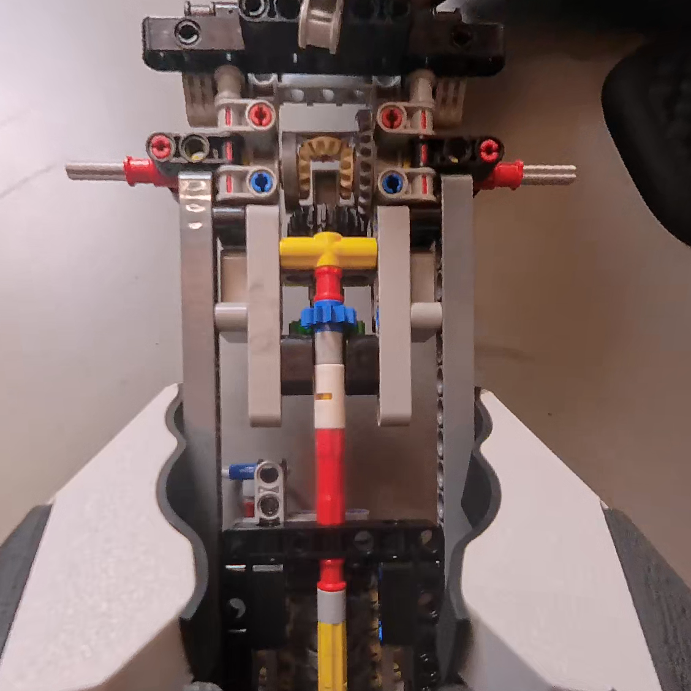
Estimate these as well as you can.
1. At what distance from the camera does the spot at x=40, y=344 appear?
Looks like 16.9 centimeters.
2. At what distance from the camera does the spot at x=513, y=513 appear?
Looks like 8.5 centimeters.
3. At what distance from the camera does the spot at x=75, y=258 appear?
Looks like 18.5 centimeters.
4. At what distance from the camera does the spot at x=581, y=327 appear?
Looks like 23.9 centimeters.
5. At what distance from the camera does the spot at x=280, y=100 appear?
Looks like 13.5 centimeters.
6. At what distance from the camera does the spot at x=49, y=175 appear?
Looks like 19.6 centimeters.
